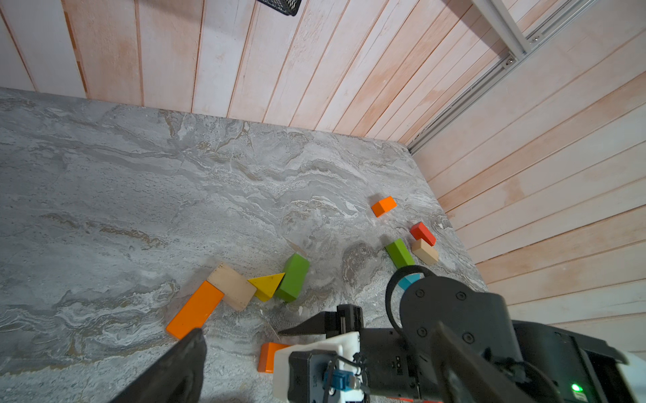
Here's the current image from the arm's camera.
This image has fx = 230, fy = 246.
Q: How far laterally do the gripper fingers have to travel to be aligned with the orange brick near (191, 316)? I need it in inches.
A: Roughly 5.5 inches to the left for the orange brick near (191, 316).
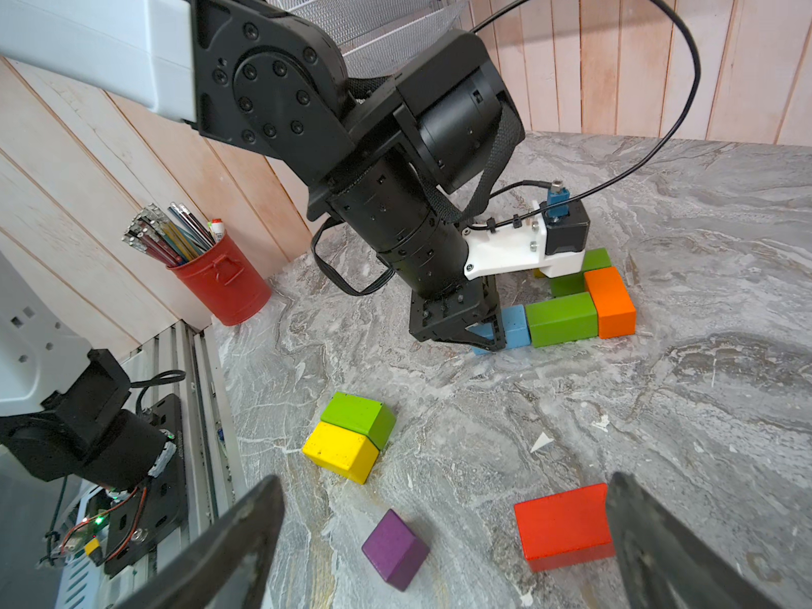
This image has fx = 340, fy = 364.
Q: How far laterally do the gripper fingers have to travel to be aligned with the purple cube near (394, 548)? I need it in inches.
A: Roughly 1.4 inches to the left for the purple cube near (394, 548).
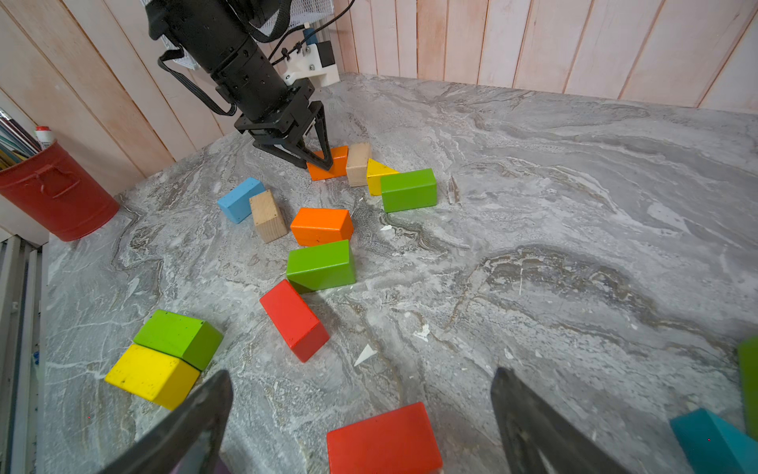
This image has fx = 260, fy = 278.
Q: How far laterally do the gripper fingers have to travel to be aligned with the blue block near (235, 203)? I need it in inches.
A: Roughly 6.7 inches to the left for the blue block near (235, 203).
